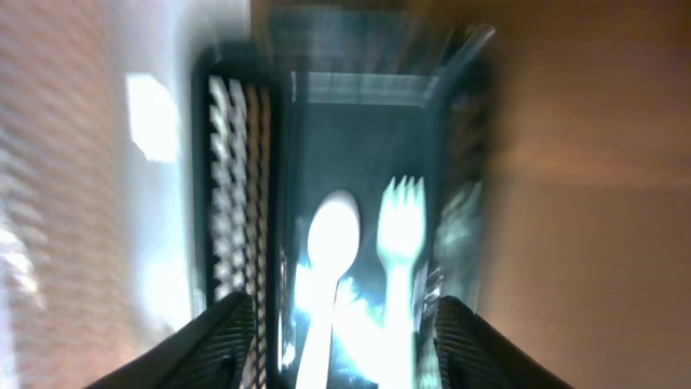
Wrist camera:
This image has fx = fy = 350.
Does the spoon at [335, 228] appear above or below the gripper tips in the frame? above
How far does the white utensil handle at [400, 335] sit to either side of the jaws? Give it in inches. right 1.5 in
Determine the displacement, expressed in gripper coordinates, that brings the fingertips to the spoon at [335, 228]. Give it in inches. left 0.2 in, down 1.9 in, forward 5.2 in
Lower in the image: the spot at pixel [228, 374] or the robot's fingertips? the spot at pixel [228, 374]
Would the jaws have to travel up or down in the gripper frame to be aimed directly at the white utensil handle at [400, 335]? down
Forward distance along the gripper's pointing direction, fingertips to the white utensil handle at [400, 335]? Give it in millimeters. about 107 mm
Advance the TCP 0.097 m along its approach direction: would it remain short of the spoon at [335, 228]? yep
